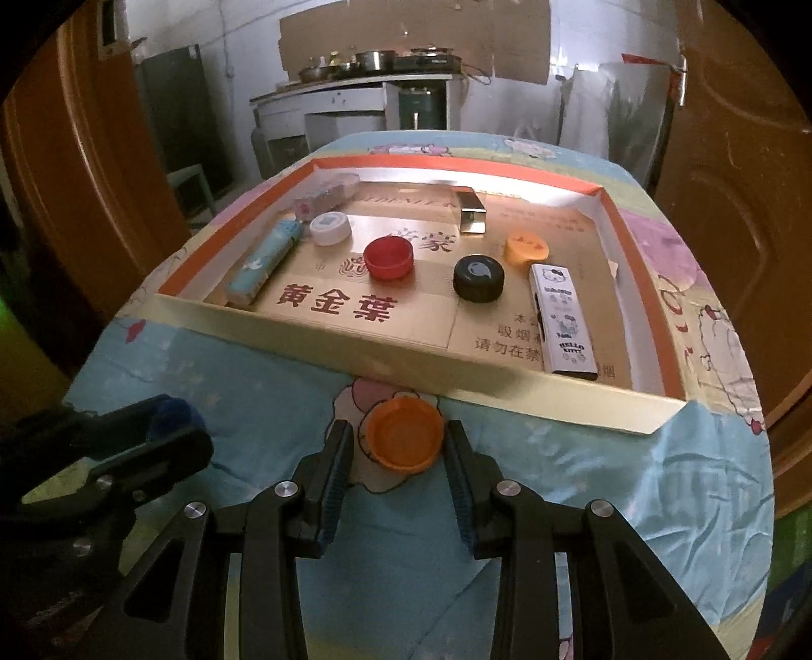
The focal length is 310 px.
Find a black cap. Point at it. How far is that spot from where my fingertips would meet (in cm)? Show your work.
Where the fingertips would meet: pixel (403, 434), depth ≈ 12.9 cm
Black cap: pixel (477, 273), depth ≈ 16.7 cm
Ahead = object depth − fingertip depth = 16.7 − 12.9 = 3.8 cm
Right of the fingertips ≈ 4.2 cm
Down from the fingertips ≈ -7.7 cm
Straight-line distance = √(ahead² + right² + down²) = √(3.8² + 4.2² + (-7.7)²) = 9.6 cm
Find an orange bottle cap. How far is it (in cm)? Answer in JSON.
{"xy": [404, 429], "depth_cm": 12.2}
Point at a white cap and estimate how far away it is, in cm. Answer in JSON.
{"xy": [331, 228], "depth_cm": 20.5}
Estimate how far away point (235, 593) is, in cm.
8.4
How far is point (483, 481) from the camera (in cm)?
8.3
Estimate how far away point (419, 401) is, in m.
0.12
